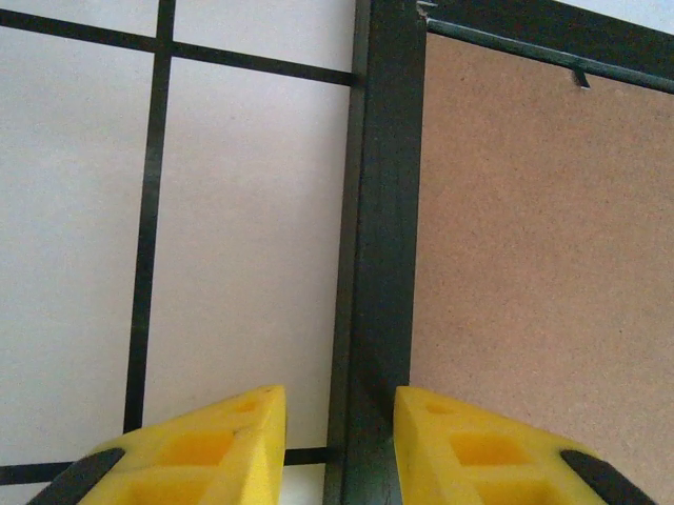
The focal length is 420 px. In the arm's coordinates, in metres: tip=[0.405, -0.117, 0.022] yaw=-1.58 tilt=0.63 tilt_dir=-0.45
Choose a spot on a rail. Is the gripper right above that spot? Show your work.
Rail: at (384, 210)
Going straight down, the gripper lands at: (336, 402)
Error right in the picture ≈ 0.012 m
Error up in the picture ≈ 0.045 m
Picture right, in the arm's axes = (cos(yaw), sin(yaw)) = (cos(-1.58), sin(-1.58)) = (-0.009, -1.000)
Picture up, in the arm's axes = (-sin(yaw), cos(yaw)) = (1.000, -0.009)
Move = error right × picture right + error up × picture up = 0.012 × (-0.009, -1.000) + 0.045 × (1.000, -0.009) = (0.045, -0.012) m
Target = tip + move = (0.405, -0.117) + (0.045, -0.012) = (0.450, -0.129) m
Distance to move = √(0.045² + (-0.012)²) = 0.047 m
Lined up (within 0.02 m)? 0.047 ≥ 0.02, so no
